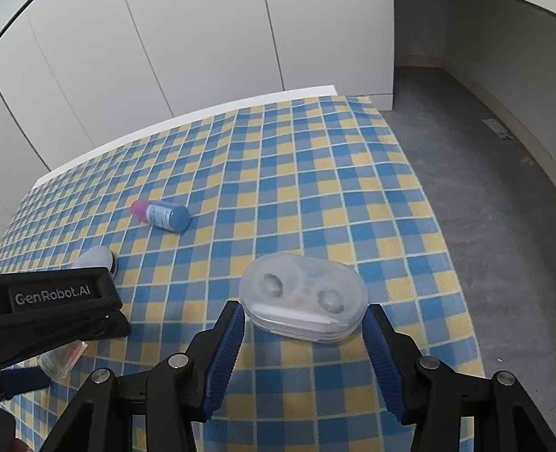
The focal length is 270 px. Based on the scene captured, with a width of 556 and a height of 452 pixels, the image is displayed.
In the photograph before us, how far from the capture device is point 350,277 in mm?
123

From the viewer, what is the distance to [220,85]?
93.0cm

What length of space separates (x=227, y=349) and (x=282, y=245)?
0.078m

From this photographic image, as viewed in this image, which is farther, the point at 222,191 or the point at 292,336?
the point at 222,191

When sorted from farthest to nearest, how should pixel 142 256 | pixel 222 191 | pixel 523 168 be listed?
pixel 523 168, pixel 222 191, pixel 142 256

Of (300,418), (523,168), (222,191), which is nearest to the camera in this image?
(300,418)

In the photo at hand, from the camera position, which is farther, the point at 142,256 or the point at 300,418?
the point at 142,256

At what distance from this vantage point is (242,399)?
109 mm

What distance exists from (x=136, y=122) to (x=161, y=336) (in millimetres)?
1149

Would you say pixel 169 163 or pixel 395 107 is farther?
pixel 395 107

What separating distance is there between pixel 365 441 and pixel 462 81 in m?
1.715

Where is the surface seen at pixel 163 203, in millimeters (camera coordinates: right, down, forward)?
(-81, -16, 183)

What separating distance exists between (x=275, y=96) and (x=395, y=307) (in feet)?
0.807

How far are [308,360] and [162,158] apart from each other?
0.223 metres

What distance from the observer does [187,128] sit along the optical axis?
0.893 ft

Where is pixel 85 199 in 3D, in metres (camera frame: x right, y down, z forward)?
(-0.210, -0.031, 0.244)

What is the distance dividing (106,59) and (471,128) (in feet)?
4.902

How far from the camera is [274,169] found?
7.83 inches

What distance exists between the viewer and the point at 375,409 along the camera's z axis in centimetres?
9.4

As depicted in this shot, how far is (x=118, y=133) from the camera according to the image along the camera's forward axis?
103.5 centimetres

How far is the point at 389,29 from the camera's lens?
741 mm

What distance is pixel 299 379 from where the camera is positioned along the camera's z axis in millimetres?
111

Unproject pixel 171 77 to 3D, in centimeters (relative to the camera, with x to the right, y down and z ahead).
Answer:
(-41.2, -56.4, 88.0)
